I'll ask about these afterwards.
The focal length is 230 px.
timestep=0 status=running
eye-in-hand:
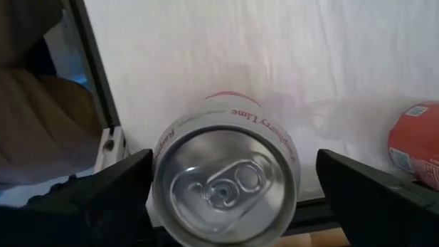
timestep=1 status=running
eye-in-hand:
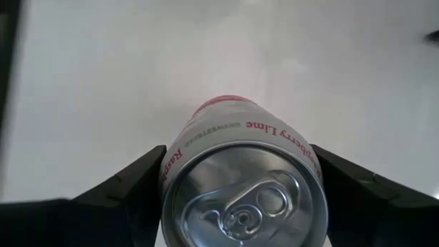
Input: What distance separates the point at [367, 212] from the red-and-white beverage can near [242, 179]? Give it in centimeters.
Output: The distance is about 3.8 centimeters.
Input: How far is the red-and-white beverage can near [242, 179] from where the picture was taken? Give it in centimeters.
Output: Close to 7.2 centimeters.
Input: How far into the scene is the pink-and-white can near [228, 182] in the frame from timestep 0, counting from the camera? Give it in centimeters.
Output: 8.8 centimeters or so.
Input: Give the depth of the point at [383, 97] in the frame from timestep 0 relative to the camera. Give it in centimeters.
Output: Looks like 19.2 centimeters.
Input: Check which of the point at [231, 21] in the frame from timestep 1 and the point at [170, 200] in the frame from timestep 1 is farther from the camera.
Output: The farther one is the point at [231, 21] in the frame from timestep 1.
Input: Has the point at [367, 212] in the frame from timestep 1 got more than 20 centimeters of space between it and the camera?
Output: Nope.
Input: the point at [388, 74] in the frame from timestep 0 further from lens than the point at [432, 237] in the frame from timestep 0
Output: Yep.
